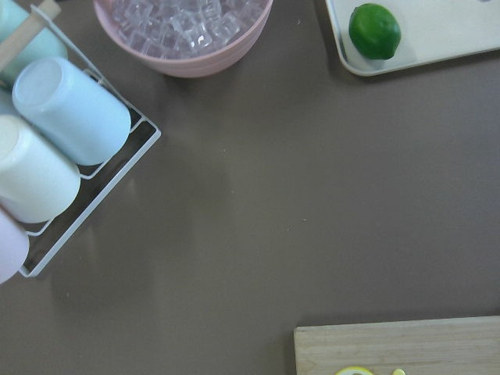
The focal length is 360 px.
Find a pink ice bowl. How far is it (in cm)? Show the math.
Location: (183, 35)
Edges: (112, 39), (256, 39)
Size in pixels = 256 − 112 = 144 px
Physical size ≈ 15.5 cm
Depth = focal length × physical size / size in pixels = 360 × 15.5 / 144 = 38.8 cm
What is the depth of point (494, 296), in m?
0.392
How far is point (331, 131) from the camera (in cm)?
44.3
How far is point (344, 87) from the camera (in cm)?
45.4
